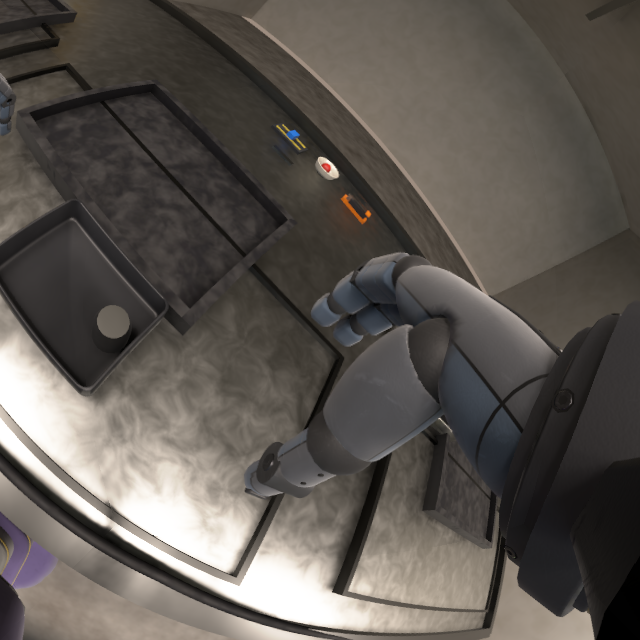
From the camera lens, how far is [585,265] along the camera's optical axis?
513.1 centimetres

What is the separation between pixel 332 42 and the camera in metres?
4.67

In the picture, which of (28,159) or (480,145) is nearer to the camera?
(28,159)

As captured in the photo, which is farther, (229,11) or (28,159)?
(229,11)

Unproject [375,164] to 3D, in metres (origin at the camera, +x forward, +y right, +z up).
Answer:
(4.719, 0.966, 2.705)

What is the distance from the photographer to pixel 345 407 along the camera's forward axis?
0.08 meters

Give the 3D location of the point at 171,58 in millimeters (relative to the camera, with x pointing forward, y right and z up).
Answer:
(837, -638, 1124)

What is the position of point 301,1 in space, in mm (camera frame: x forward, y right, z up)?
(4079, -419, 7210)

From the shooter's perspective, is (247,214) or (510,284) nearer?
(247,214)

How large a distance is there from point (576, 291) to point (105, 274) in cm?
757.8

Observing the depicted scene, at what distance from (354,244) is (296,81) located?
4877 millimetres

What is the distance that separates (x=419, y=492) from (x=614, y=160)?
7.59 m

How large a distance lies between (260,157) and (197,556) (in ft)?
3.82

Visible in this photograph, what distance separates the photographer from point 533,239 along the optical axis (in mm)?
5899

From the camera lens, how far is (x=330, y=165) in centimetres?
125.3

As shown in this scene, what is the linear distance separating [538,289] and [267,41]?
329.18 inches

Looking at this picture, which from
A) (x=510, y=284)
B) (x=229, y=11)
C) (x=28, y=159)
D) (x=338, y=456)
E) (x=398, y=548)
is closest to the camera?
(x=338, y=456)

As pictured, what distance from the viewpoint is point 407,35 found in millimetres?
4104

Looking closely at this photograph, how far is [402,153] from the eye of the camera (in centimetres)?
595.2

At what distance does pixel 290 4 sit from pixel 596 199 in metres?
8.41

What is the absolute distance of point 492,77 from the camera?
406.3 cm

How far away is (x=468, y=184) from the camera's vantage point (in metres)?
5.82

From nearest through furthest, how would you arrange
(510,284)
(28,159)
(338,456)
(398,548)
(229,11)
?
(338,456), (28,159), (398,548), (229,11), (510,284)
